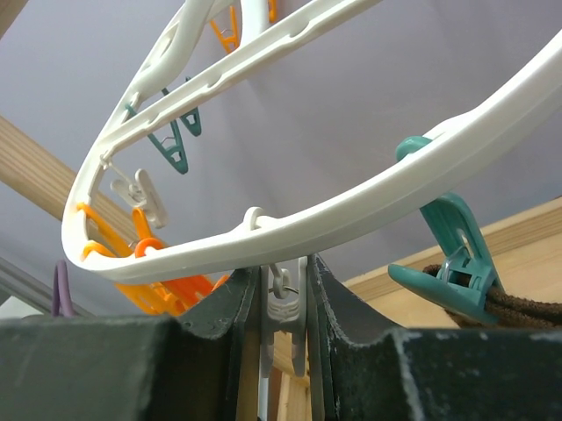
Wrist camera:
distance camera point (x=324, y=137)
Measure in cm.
Somewhere near 50.0 cm.
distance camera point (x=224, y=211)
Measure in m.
About 0.574 m from the camera.
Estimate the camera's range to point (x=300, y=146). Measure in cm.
Close to 50.8 cm.
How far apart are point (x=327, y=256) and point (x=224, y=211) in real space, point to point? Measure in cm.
Best guess: 20.2 cm.
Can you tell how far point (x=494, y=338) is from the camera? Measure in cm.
3.3 cm, roughly.
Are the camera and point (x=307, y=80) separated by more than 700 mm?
nope
